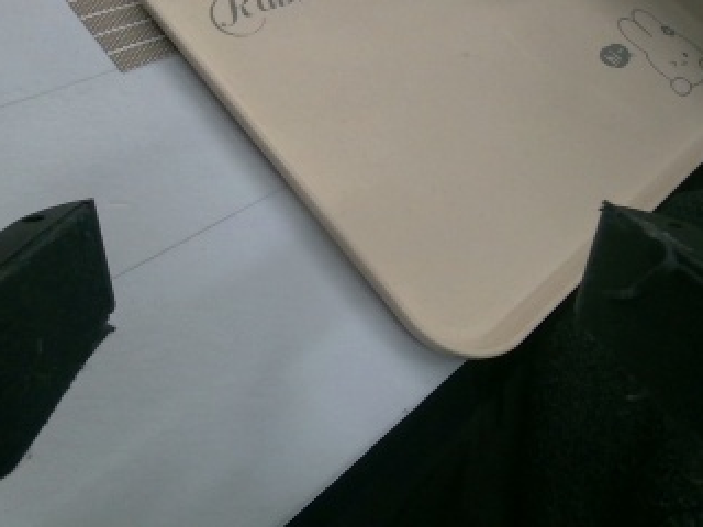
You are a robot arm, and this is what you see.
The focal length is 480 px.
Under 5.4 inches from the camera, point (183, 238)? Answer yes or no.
no

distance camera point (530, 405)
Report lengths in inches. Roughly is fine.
around 10 inches

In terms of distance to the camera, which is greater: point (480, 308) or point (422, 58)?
point (422, 58)

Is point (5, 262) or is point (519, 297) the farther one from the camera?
point (519, 297)

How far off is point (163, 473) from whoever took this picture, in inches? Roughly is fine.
around 6 inches

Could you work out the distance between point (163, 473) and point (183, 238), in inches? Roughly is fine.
around 3 inches

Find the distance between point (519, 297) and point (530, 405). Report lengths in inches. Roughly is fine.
around 2 inches

